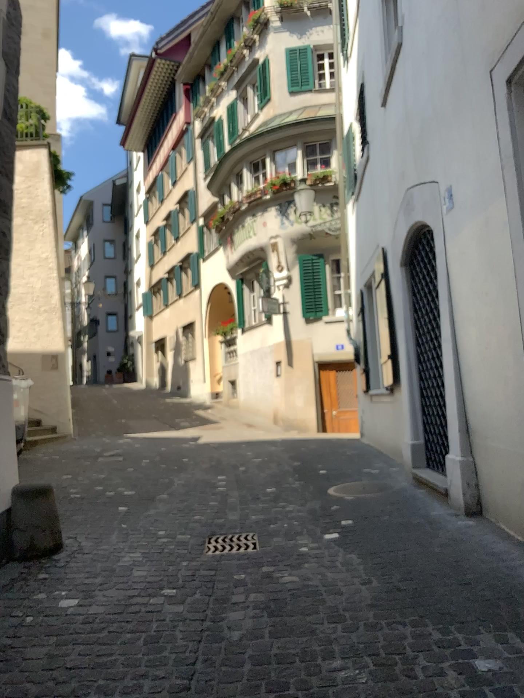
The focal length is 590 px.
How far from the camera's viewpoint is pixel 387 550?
3.71m

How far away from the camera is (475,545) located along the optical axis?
3.68m

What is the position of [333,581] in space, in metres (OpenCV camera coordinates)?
(0.39, 1.30, 3.28)

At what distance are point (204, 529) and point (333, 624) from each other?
75.5 inches

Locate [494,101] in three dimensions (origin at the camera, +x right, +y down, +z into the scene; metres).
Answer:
(1.35, -1.44, 3.45)

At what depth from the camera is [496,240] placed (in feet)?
11.7

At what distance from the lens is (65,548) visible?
4.08 metres

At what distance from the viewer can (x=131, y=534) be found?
4.39 meters

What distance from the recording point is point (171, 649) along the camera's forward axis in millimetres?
2602

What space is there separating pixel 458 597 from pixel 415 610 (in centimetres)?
27

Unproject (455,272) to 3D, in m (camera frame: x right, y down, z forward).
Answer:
(1.42, -0.55, 4.33)

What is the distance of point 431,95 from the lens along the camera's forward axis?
4707 mm

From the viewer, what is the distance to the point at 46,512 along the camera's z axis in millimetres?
4074

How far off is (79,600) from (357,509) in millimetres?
2416

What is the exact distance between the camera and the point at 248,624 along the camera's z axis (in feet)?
9.17
